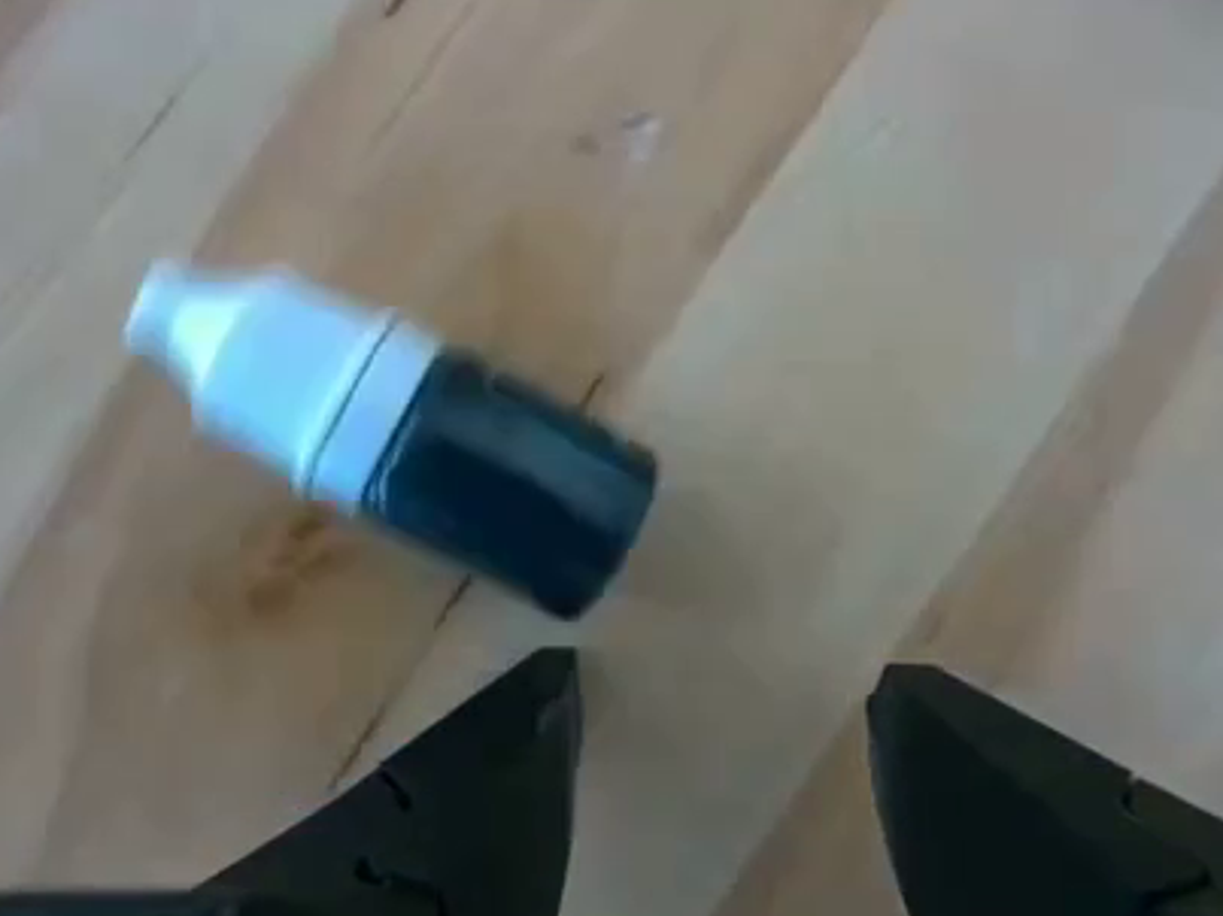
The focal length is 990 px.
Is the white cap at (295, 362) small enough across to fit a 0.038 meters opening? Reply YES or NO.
YES.

